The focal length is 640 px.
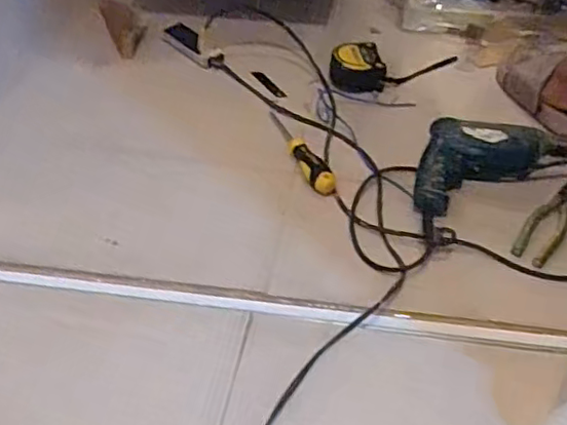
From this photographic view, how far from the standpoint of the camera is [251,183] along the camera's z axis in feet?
2.959

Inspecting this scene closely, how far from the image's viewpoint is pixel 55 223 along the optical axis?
84.4 centimetres

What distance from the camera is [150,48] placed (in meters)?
1.171

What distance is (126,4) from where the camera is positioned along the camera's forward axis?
1.134 m

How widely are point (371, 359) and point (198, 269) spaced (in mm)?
262

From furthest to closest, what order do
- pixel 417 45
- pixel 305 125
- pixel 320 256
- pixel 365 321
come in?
pixel 417 45 > pixel 305 125 > pixel 320 256 > pixel 365 321

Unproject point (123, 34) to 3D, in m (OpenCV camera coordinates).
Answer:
(-0.286, -0.319, 1.151)

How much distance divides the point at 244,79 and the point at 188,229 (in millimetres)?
359

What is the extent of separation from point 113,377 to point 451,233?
436 millimetres

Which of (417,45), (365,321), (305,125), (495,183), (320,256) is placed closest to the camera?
(365,321)

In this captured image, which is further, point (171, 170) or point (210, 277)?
point (171, 170)

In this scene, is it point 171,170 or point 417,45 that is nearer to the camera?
point 171,170

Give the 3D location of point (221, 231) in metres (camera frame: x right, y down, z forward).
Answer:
(-0.082, 0.025, 0.847)

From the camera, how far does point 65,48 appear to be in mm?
1071

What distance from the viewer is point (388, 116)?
3.370 ft

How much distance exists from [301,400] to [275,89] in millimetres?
583

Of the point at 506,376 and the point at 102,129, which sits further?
the point at 102,129

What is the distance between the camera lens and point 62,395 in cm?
64.2

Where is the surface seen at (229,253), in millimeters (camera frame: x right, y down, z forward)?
(-70, 52, 827)

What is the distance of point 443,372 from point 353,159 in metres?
0.392

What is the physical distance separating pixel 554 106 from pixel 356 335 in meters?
0.578

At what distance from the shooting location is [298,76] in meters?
1.103

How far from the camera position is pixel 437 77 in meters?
1.112
